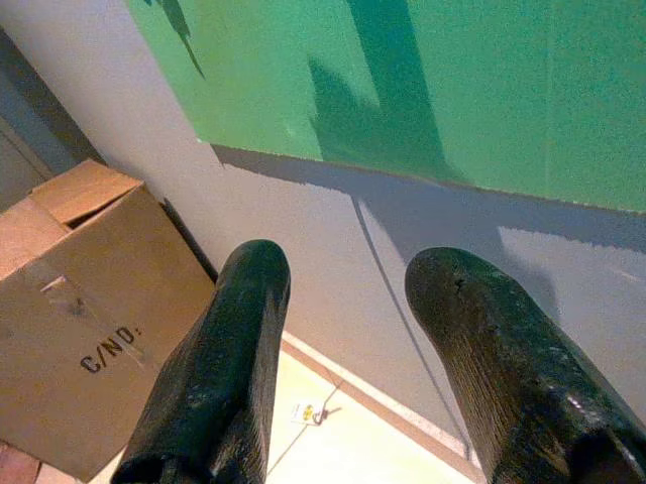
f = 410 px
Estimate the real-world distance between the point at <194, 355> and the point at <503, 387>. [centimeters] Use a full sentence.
The distance from the point at <194, 355> to the point at <503, 387> is 4.9 centimeters.

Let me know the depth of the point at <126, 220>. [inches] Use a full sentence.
In camera coordinates, the point at <126, 220> has a depth of 32.7 inches.

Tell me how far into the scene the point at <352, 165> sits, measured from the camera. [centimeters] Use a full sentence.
From where the picture was taken, the point at <352, 165> is about 33.4 centimeters away.

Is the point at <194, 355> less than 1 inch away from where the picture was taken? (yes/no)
no

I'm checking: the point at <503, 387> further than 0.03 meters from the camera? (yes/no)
yes

